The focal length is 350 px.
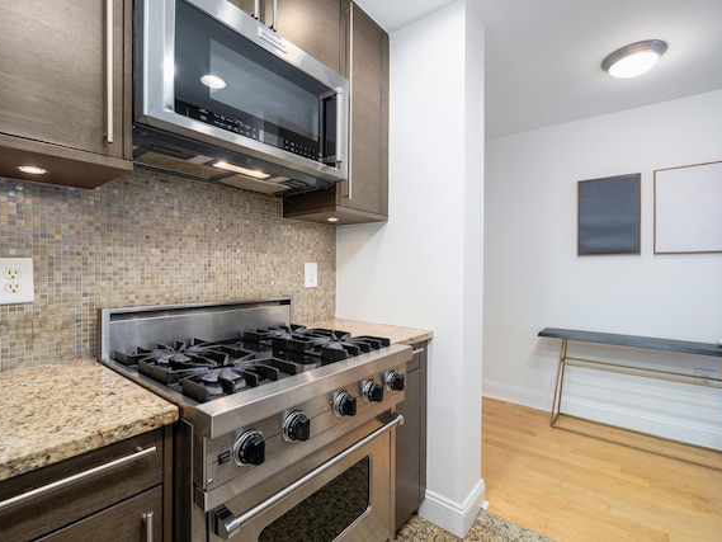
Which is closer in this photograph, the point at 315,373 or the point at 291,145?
the point at 315,373

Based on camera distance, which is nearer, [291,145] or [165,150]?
[165,150]

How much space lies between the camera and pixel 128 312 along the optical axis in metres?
1.21

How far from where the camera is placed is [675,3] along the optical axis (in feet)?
5.18

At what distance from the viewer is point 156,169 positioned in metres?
1.28

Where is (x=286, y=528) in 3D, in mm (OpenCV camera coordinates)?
(-208, 716, 969)

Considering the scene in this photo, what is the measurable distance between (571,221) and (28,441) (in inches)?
133

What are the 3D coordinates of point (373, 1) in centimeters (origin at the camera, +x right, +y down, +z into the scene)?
(6, -125, 161)

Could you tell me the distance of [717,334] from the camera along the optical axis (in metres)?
2.34

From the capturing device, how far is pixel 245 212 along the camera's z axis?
1608 mm

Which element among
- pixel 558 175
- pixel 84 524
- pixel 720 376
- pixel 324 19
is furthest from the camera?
pixel 558 175

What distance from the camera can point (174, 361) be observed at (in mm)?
1021

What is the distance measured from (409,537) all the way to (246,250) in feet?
4.88

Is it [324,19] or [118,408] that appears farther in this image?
[324,19]

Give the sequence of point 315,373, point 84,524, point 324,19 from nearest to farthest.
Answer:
1. point 84,524
2. point 315,373
3. point 324,19

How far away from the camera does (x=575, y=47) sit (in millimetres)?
1923

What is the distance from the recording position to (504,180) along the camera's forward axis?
328cm

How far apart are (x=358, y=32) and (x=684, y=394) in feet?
10.4

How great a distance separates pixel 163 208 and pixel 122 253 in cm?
22

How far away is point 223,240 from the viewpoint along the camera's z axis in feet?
5.02

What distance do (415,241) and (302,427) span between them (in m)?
1.10

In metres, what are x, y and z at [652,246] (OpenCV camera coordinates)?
(2.17, -0.18, 2.55)

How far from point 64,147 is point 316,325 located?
1268 millimetres
